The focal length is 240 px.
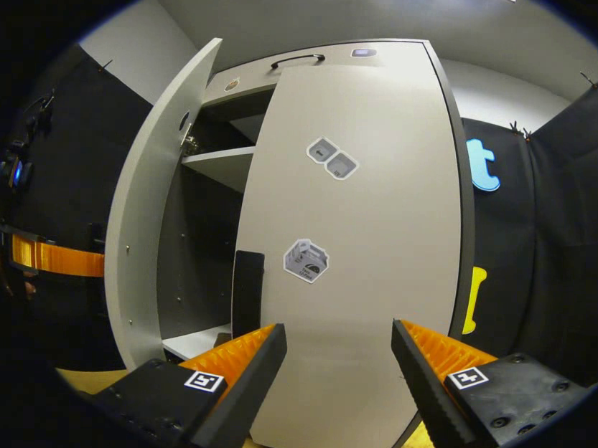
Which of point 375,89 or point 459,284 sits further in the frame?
point 375,89

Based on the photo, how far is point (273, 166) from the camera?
25.4 cm

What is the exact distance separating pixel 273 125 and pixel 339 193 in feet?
0.45

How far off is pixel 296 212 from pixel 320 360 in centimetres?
18.4

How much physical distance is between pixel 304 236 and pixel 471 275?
0.624ft

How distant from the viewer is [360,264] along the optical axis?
0.21 meters

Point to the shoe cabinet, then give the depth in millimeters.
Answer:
[319,55], 332 millimeters

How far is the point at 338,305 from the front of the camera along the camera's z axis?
0.692 ft

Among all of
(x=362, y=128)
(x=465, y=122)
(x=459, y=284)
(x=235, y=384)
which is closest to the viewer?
(x=235, y=384)

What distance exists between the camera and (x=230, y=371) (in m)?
0.08

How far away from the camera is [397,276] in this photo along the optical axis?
20.4 centimetres

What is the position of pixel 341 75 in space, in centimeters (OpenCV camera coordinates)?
(5.3, -25.3, 26.9)

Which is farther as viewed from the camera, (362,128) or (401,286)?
(362,128)

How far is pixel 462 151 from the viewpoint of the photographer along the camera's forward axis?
213 millimetres

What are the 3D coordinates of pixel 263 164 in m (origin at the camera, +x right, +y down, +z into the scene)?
(-0.044, -0.079, 0.258)

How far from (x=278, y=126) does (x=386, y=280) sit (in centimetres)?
24.1

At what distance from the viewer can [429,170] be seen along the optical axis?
8.49 inches

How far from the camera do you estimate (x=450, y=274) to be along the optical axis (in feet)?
0.63
